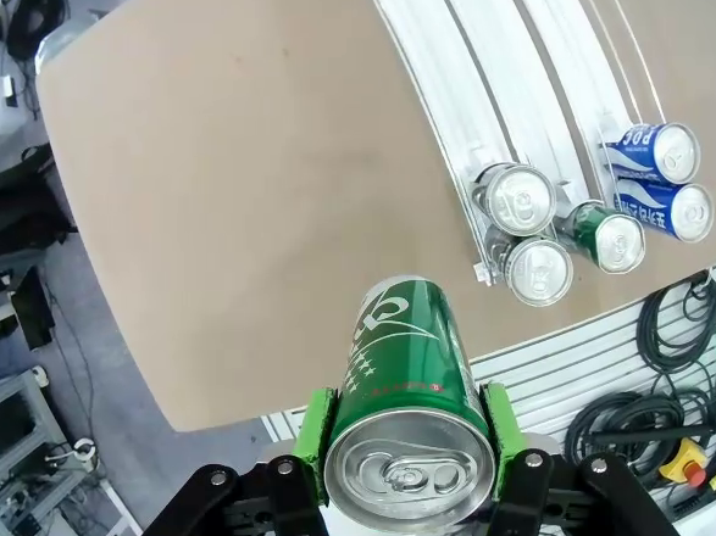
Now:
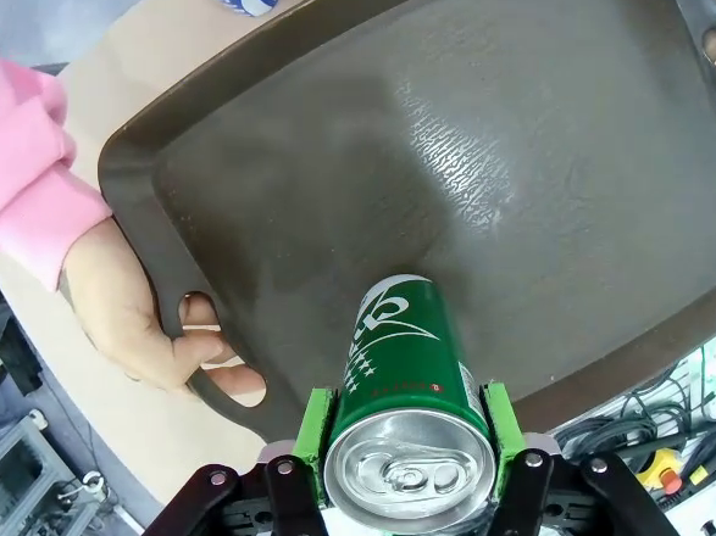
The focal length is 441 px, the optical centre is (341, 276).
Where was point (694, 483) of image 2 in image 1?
[714, 488]
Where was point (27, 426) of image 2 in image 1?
[27, 381]
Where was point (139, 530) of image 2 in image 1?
[124, 512]
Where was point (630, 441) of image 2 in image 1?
[657, 423]
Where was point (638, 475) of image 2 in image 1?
[661, 468]
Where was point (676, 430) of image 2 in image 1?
[700, 422]
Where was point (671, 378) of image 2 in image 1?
[699, 361]
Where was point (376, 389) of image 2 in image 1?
on the gripper
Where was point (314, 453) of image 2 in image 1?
on the gripper
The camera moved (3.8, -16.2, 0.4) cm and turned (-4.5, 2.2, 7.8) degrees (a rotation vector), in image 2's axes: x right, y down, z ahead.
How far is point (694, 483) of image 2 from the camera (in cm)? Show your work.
Same point in image 1: (714, 488)
Lens distortion: too large to triangulate
Depth by eye ≈ 65.4 cm
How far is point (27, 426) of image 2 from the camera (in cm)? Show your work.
Same point in image 1: (27, 381)
Lens distortion: too large to triangulate
Depth by eye ≈ 166.6 cm
